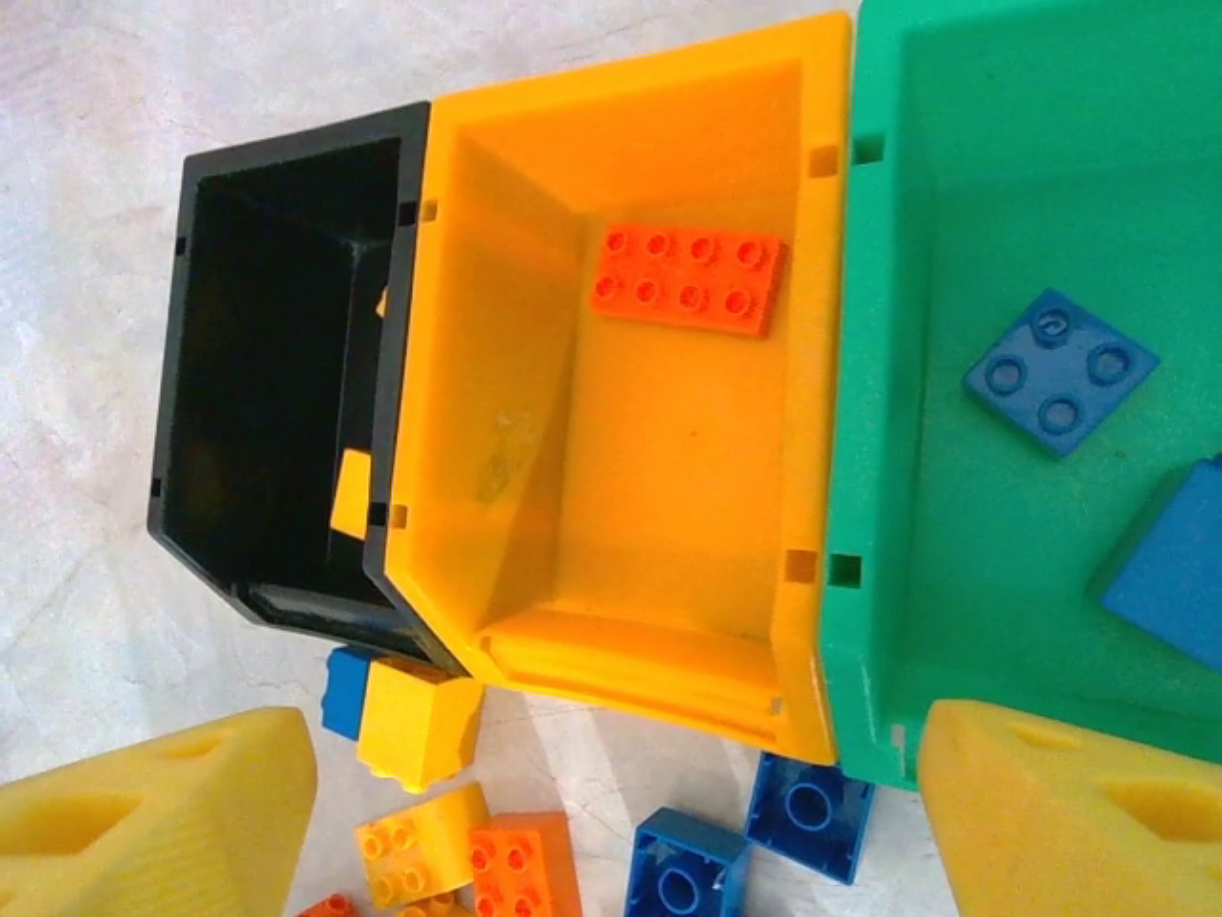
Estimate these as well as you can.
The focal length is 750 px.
To slide the green bin at (898, 384) toward the centre of the photo, which side of it should I push, left or right?
Answer:
right
A crop window starts centred on the image; to bring it closer to the black bin at (287, 249), should it slide left or right?
Answer:
left
